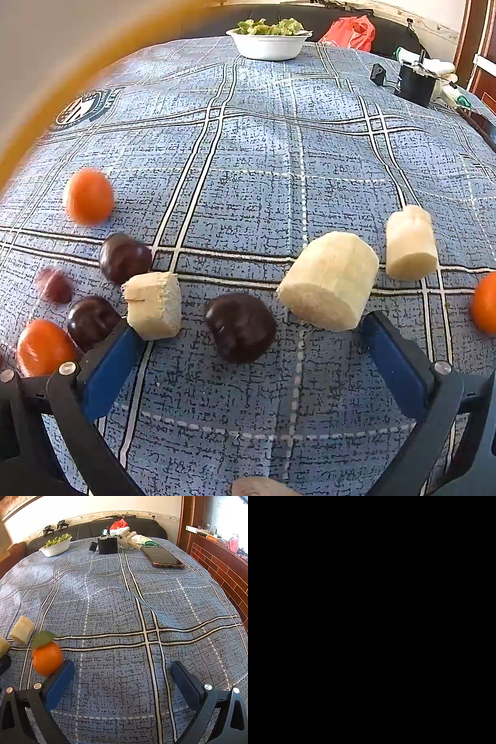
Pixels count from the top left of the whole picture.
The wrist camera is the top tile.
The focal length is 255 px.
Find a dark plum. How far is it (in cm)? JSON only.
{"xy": [240, 327], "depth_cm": 9.4}
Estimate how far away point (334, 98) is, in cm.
22.1
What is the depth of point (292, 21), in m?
0.345
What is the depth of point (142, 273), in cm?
11.8
